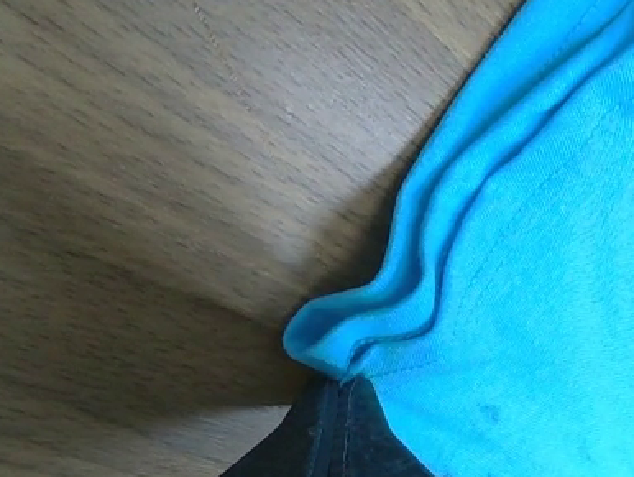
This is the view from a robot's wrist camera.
Query: remaining fingertip advance to the cloth @ <623, 306> (cm)? Answer in a sentence.
Result: The along-axis distance from the fingertips to the cloth @ <623, 306> works out to 3.7 centimetres.
Query: How far is the cloth @ <623, 306> laterally from where the fingertips are (cm)? Answer in a sentence.
Result: Seen from the wrist camera, the cloth @ <623, 306> is offset from the fingertips by 8.0 centimetres to the right.
